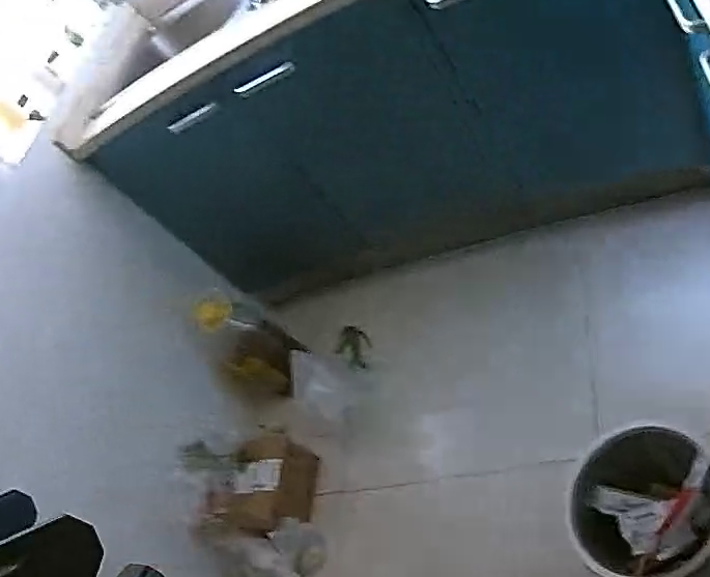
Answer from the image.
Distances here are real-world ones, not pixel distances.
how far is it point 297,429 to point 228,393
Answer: About 19.3 cm.
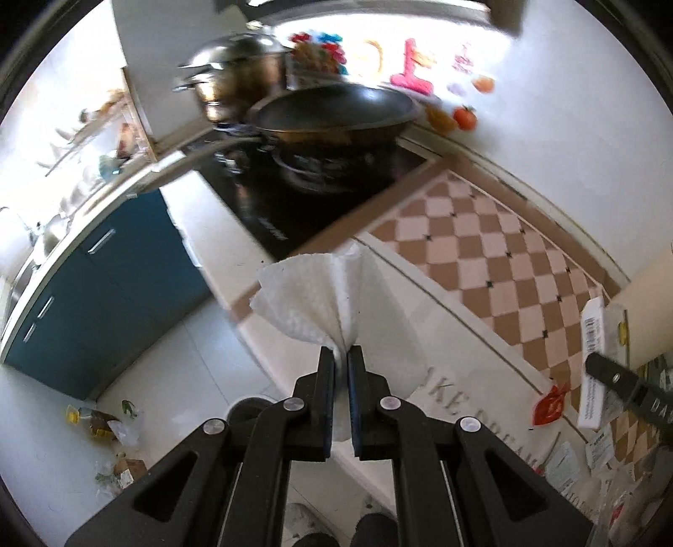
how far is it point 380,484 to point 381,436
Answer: About 23.3 cm.
